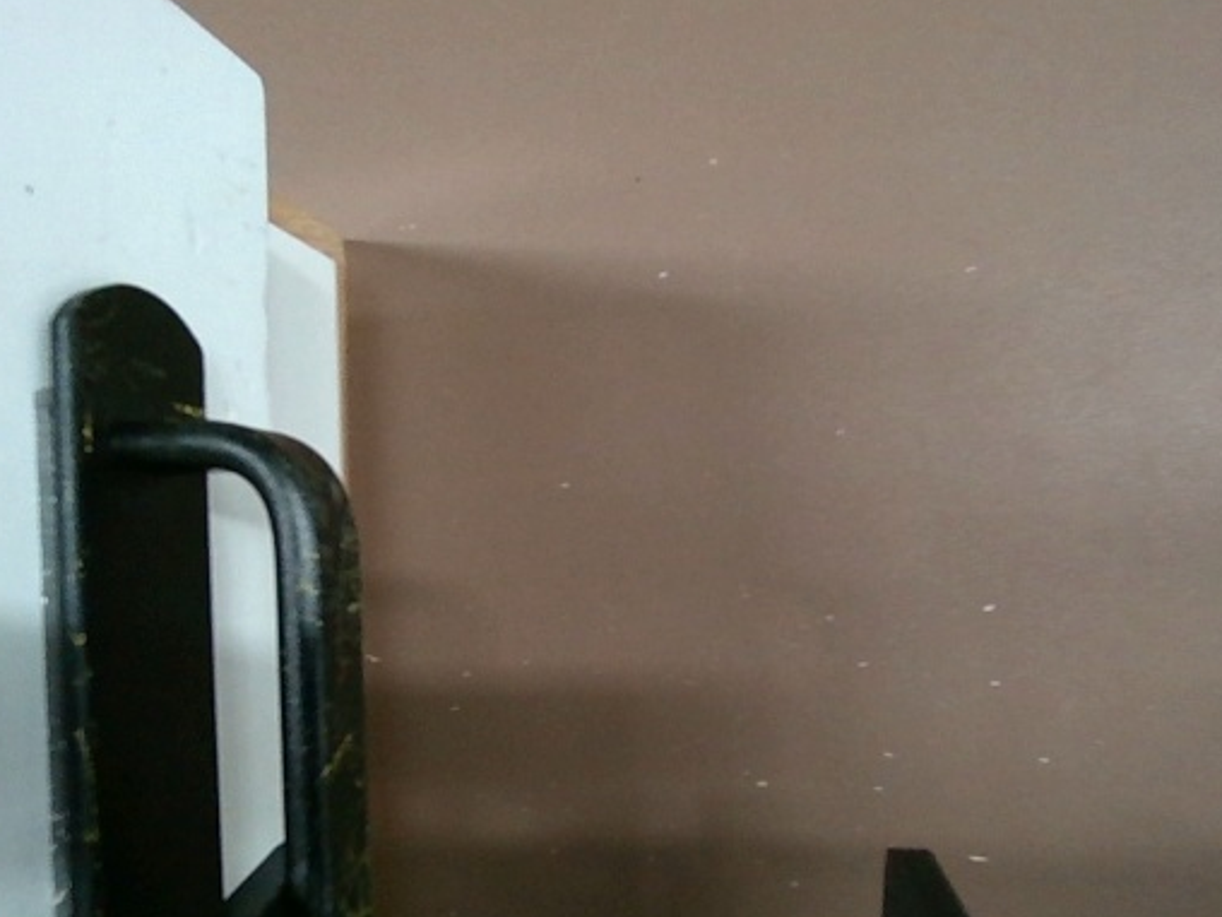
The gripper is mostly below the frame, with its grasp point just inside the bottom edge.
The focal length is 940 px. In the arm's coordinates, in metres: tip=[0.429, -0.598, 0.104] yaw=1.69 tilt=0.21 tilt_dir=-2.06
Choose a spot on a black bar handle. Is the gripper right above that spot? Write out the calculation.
Black bar handle: at (321, 732)
Going straight down, the gripper lands at: (704, 769)
Gap right in the picture ≈ -0.030 m
Gap up in the picture ≈ 0.037 m
Picture right, in the arm's axes = (cos(yaw), sin(yaw)) = (cos(1.69), sin(1.69)) = (-0.119, 0.993)
Picture up, in the arm's axes = (-sin(yaw), cos(yaw)) = (-0.993, -0.119)
Move = gap right × picture right + gap up × picture up = -0.030 × (-0.119, 0.993) + 0.037 × (-0.993, -0.119) = (-0.033, -0.034) m
Target = tip + move = (0.429, -0.598) + (-0.033, -0.034) = (0.396, -0.632) m
Length of the move = √((-0.033)² + (-0.034)²) = 0.047 m
Lined up (within 0.02 m)? 0.047 ≥ 0.02, so no
